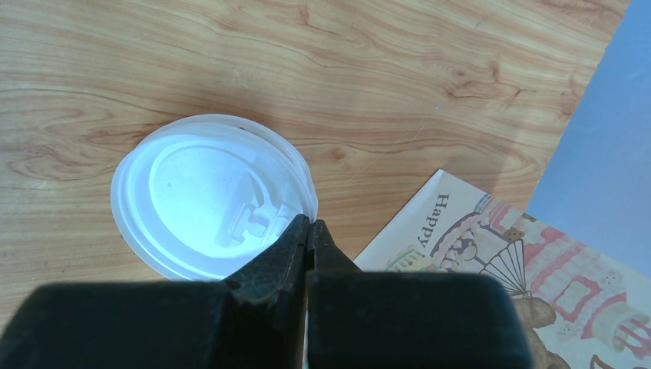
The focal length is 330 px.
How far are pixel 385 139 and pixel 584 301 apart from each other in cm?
14.2

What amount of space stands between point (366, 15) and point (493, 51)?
115 millimetres

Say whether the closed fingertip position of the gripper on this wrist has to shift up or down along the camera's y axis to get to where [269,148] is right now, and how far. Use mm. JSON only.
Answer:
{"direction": "up", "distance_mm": 34}

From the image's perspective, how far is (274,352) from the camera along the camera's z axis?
63 mm

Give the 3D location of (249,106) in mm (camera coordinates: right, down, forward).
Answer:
(-38, -40, 173)

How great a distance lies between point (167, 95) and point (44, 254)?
0.323 feet

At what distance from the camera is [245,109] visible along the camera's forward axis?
6.83 inches

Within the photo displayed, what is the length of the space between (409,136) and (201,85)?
0.474 feet

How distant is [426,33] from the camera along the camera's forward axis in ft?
0.672

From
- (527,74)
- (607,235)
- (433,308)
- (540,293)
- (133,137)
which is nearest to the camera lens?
(433,308)

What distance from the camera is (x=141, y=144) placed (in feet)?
0.490

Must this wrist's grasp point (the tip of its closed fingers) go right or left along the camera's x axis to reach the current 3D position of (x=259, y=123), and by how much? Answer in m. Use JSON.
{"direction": "left", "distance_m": 0.028}

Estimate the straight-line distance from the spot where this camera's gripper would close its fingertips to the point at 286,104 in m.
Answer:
0.071

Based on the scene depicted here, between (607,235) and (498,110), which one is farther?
(607,235)

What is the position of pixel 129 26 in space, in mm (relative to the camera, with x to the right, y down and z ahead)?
(-80, -65, 135)

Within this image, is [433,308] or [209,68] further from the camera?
[209,68]

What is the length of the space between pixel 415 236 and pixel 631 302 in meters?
0.121

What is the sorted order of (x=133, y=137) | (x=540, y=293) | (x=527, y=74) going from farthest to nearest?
(x=527, y=74) > (x=540, y=293) > (x=133, y=137)

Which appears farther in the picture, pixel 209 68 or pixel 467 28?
pixel 467 28

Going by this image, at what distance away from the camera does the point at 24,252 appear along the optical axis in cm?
15.4

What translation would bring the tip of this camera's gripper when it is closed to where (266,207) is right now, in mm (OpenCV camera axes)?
(-23, -5, 22)

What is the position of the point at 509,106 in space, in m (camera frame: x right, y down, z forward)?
(0.157, -0.064, 0.274)

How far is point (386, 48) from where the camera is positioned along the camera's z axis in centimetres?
19.6

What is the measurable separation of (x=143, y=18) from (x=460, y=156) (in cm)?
23.7

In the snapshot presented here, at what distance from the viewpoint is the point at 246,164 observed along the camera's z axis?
0.161m

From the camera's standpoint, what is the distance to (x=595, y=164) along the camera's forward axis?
1.160ft

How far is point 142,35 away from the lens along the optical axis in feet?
0.455
